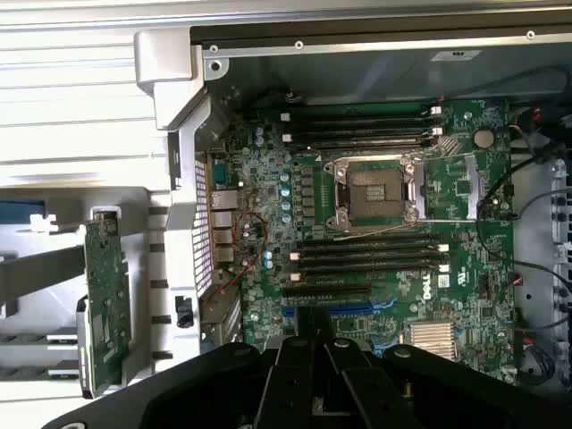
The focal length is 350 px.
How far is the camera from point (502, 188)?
0.356 meters

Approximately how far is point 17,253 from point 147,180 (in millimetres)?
158

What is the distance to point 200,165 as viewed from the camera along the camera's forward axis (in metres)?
0.307

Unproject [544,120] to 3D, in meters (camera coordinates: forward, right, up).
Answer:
(0.349, 0.260, 0.099)

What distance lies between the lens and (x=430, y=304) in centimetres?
36.3

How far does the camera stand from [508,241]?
359mm

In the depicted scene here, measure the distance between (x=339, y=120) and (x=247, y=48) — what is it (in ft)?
0.547

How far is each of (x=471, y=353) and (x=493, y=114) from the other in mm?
247

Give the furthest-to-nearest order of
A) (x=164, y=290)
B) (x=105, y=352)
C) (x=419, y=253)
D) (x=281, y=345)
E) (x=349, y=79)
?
(x=164, y=290)
(x=419, y=253)
(x=105, y=352)
(x=349, y=79)
(x=281, y=345)

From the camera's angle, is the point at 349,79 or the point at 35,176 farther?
the point at 35,176

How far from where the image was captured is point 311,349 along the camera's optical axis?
109mm

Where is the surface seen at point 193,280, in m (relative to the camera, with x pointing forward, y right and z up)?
(0.211, -0.055, -0.037)

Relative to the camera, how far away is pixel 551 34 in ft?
0.678

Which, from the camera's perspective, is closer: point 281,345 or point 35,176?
point 281,345

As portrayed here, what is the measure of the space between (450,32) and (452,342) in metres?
0.295

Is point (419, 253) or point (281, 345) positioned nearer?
point (281, 345)

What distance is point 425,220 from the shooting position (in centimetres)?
35.5

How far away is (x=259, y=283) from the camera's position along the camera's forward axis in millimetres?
363

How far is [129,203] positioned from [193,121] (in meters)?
0.185

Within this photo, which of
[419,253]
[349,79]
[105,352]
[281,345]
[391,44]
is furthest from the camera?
[419,253]

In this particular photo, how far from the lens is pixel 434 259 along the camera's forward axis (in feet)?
1.172

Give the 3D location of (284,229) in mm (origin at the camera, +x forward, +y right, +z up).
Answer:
(361, -1, -11)
